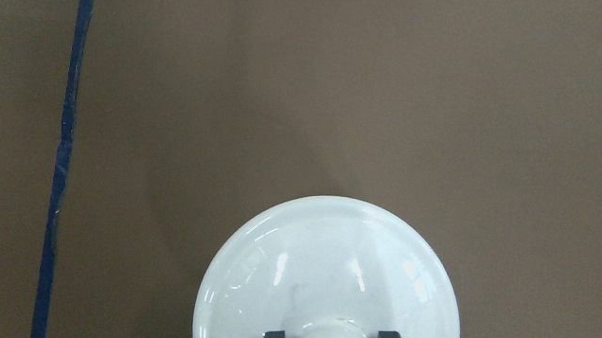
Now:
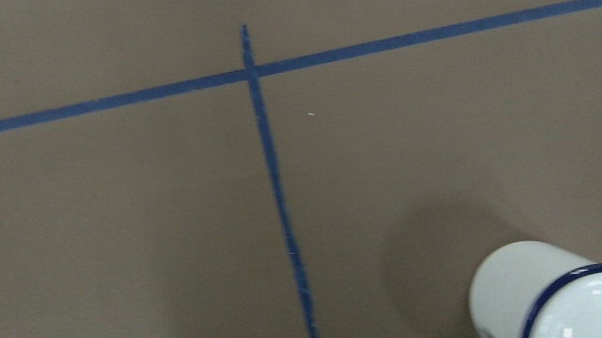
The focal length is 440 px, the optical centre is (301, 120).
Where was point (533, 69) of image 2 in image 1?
out of view
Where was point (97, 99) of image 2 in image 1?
out of view
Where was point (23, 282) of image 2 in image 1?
out of view
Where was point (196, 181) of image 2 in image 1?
out of view
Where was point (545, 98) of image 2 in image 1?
[369, 20]
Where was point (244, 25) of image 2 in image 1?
out of view
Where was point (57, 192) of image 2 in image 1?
out of view
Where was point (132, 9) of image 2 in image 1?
out of view
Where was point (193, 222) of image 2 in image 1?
out of view
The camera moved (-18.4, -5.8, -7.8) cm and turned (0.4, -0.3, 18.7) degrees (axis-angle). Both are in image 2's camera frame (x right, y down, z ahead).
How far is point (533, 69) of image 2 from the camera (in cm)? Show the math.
Same point in image 1: out of view, so can't triangulate
Estimated depth ~ 37.4 cm
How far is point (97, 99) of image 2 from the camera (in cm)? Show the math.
Same point in image 1: out of view, so can't triangulate
Estimated depth ~ 38.1 cm
